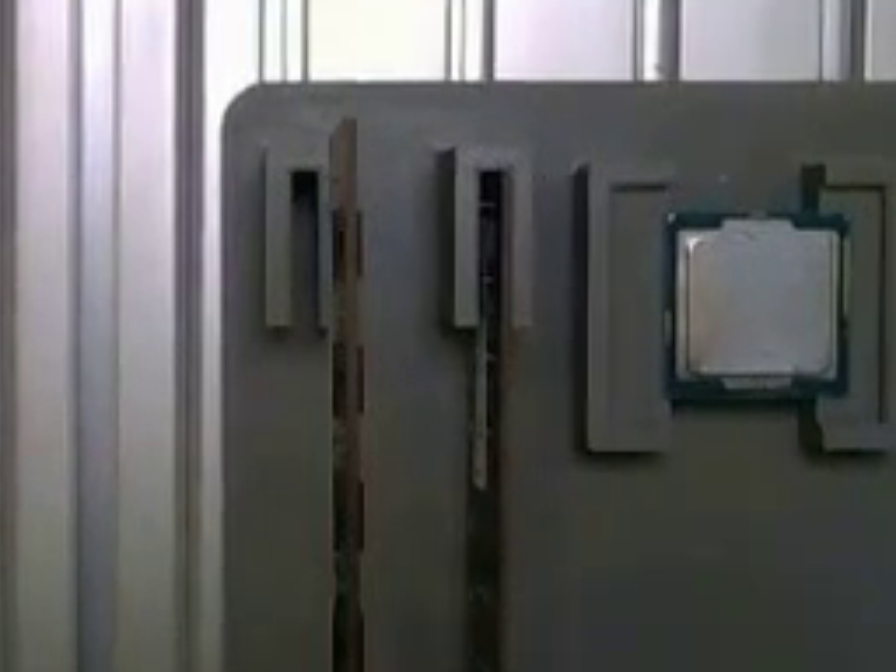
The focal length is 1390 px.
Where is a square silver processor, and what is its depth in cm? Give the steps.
Pixel: (754, 278)
Edges: (757, 218), (757, 390)
Span in the image = 390 − 218 = 172 px
Real span ≈ 3.4 cm
Distance from the camera = focal length × real span / span in the image = 1390 × 3.4 / 172 = 27.5 cm
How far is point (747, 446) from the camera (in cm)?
28.4
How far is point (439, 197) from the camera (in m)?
0.280
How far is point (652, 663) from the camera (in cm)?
28.6
